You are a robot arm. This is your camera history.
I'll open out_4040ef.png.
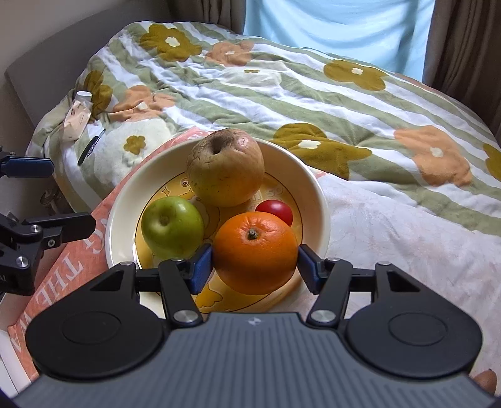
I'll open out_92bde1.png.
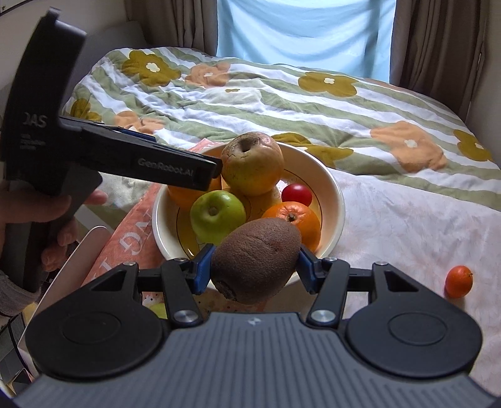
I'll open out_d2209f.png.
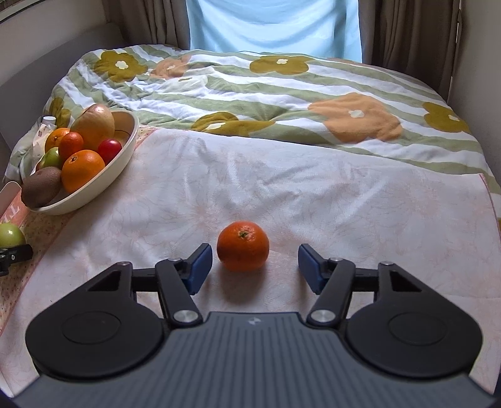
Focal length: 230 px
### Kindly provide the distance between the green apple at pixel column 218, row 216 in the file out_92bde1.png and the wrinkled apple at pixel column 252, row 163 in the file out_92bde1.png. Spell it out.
seven centimetres

